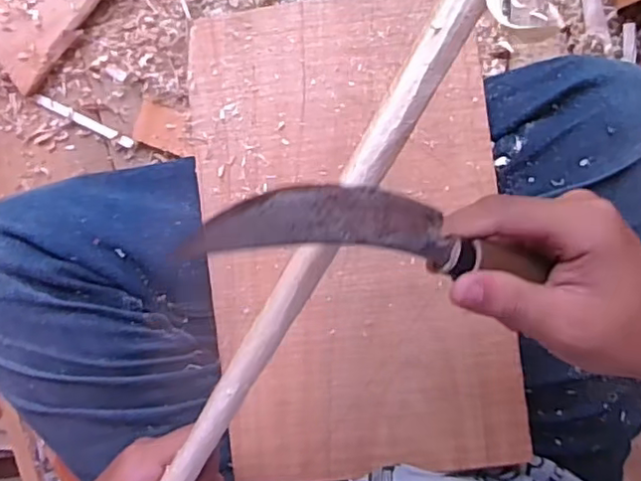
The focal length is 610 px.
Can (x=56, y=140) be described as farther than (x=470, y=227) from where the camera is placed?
Yes

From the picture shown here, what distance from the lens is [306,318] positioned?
423 mm

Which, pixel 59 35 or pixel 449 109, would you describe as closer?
pixel 449 109

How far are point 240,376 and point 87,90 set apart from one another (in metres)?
0.434

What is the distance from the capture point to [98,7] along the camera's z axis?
22.72 inches

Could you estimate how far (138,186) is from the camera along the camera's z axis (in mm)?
443

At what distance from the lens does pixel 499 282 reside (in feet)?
0.810

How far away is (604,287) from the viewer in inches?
9.89

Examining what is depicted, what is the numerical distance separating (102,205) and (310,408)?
0.201 m

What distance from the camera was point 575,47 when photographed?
572 millimetres

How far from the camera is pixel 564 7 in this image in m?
0.571

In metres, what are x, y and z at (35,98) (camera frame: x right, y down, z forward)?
(-0.285, -0.141, 0.602)

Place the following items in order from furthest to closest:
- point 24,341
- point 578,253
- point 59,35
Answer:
point 59,35 > point 24,341 > point 578,253

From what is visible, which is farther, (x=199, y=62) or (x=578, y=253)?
(x=199, y=62)

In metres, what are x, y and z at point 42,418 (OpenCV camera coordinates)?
(-0.196, 0.126, 0.435)

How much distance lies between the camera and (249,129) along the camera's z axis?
415 mm

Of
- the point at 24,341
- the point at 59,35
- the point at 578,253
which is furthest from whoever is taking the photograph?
the point at 59,35

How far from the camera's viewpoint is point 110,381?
1.379 ft

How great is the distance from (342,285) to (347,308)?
16 millimetres

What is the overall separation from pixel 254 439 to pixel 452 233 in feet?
0.801

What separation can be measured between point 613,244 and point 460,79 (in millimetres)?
193

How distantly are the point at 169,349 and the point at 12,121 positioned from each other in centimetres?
34.1

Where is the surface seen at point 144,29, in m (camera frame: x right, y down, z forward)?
(-0.172, -0.207, 0.587)
